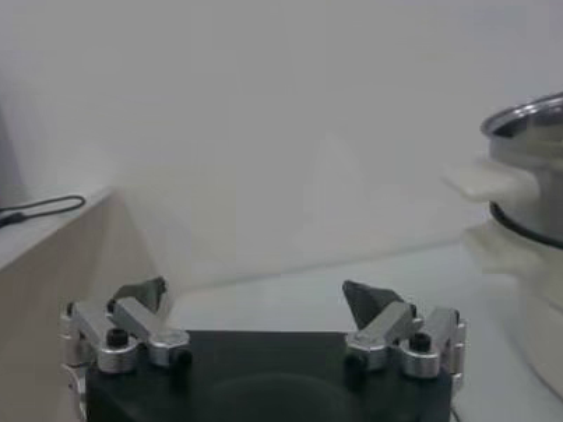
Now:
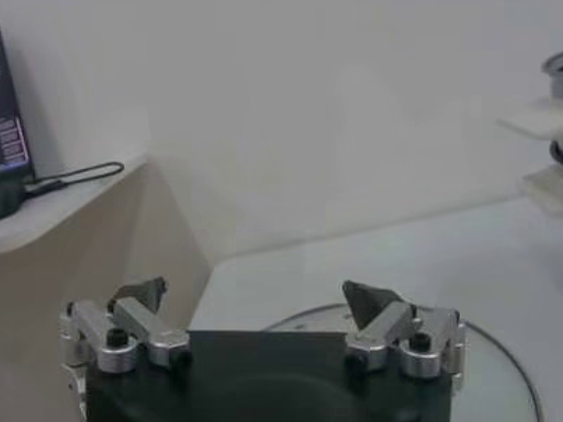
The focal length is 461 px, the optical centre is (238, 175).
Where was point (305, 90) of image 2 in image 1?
[269, 129]
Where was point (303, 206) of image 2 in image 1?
[266, 242]
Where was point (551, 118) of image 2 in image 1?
[484, 180]
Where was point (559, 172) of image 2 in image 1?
[495, 228]
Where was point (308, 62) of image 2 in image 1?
[272, 102]
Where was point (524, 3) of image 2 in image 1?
[477, 56]
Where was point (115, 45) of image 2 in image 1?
[84, 77]
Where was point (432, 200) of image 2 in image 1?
[390, 240]
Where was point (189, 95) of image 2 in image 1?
[156, 130]
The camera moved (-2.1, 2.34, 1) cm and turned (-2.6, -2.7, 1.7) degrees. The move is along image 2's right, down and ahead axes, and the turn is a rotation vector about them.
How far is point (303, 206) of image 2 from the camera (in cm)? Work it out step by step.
In image 1: (266, 242)
Lens distortion: small
With the camera's turn undone = (266, 242) rotated by (2.6, 2.7, -1.7) degrees = (289, 220)
Parallax in x = 289 - 303 = -14 px
Pixels from centre = 289 - 238 = 51 px
Depth = (focal length * move right - pixels from centre * move ahead) / parallax = (461 * (-2.1) - 51 * 1) / (-14) = (-968.1 - 51) / (-14) = -1019.1 / (-14) = 72.8 cm
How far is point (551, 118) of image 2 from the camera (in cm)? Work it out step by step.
In image 1: (484, 180)
Lens distortion: small
With the camera's turn undone = (484, 180) rotated by (2.6, 2.7, -1.7) degrees = (513, 151)
Parallax in x = 513 - 551 = -38 px
Pixels from centre = 513 - 238 = 275 px
Depth = (focal length * move right - pixels from centre * move ahead) / parallax = (461 * (-2.1) - 275 * 1) / (-38) = (-968.1 - 275) / (-38) = -1243.1 / (-38) = 32.7 cm
